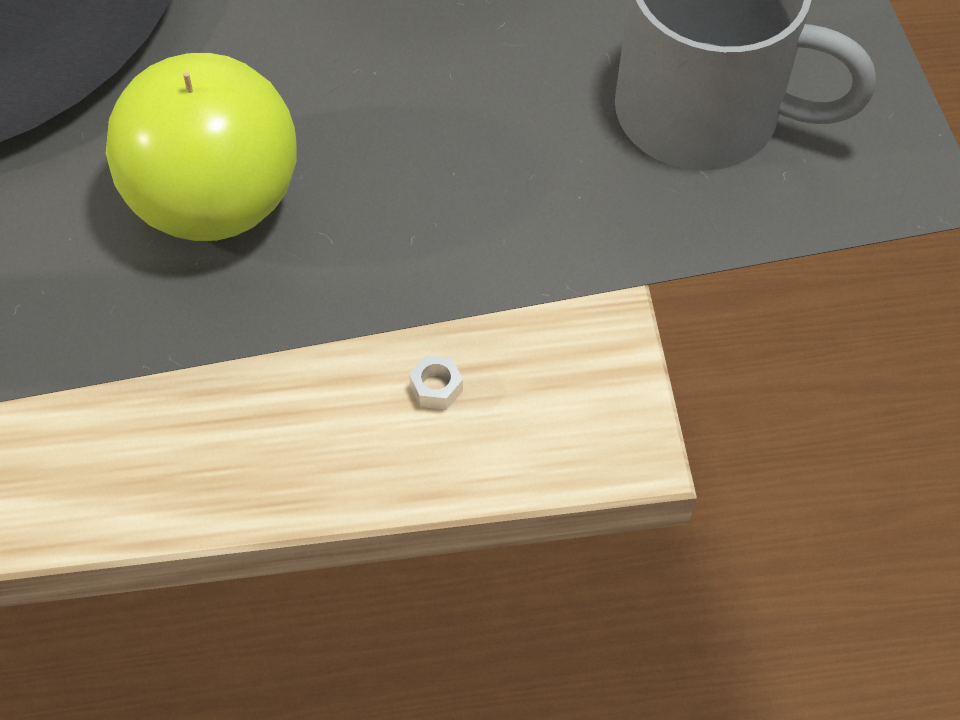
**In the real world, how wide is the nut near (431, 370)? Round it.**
0.02 m

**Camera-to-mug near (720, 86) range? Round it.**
0.66 m

